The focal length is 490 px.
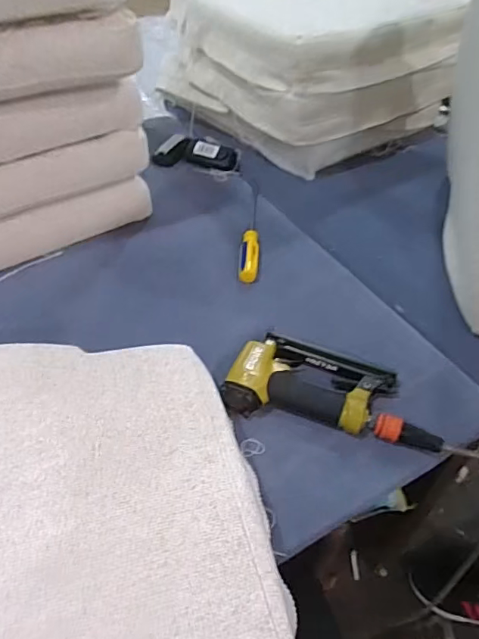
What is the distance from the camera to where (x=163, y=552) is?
420mm

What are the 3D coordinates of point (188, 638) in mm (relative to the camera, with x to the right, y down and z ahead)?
(-39, 243, 380)

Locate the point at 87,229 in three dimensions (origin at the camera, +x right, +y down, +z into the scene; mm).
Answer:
(-261, -155, 837)

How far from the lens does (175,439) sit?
493 mm

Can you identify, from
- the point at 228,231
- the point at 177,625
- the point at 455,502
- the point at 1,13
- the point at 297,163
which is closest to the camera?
the point at 177,625

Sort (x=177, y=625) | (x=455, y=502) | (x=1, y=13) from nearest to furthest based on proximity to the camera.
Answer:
(x=177, y=625) → (x=1, y=13) → (x=455, y=502)

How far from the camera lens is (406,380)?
0.650m

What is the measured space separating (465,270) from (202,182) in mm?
520

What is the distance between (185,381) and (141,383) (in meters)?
0.049

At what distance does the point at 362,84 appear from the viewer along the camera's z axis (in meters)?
0.930

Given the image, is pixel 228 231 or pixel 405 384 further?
pixel 228 231

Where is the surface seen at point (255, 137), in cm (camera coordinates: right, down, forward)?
(3.3, -38.4, 103.7)

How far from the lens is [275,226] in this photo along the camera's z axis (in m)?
0.887

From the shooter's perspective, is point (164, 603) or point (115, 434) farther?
point (115, 434)

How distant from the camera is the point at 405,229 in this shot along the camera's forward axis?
865 millimetres

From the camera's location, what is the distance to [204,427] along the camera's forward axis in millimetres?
504

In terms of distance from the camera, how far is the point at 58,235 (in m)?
0.816

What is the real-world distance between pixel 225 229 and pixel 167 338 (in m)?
0.268

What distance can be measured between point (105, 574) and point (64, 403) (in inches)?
7.05

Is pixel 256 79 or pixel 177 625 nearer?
pixel 177 625

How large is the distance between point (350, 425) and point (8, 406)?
14.96 inches

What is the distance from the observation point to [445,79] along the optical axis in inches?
41.97

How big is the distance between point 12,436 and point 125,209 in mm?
485
